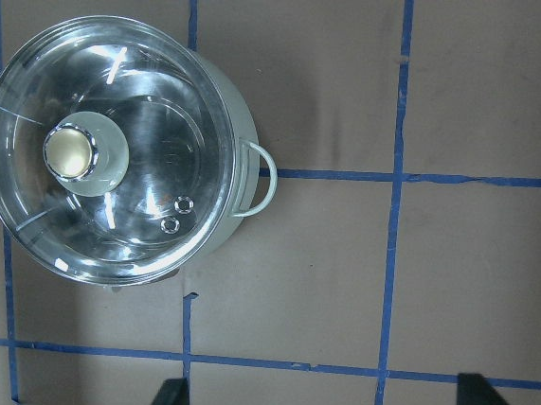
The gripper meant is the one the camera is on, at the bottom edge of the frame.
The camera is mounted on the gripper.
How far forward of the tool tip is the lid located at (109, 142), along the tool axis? 21.0 cm.
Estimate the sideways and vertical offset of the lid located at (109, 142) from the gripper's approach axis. 15.7 cm to the left, 10.4 cm up.
